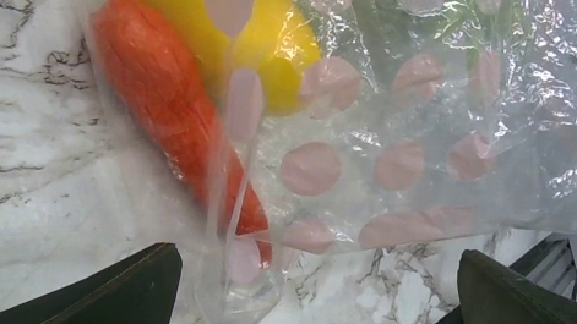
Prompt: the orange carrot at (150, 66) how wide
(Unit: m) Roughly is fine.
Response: My estimate is 0.03 m.

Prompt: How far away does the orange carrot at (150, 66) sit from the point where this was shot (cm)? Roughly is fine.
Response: Approximately 19 cm.

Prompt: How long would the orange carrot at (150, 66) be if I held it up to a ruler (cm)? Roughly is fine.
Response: Best guess, 9 cm.

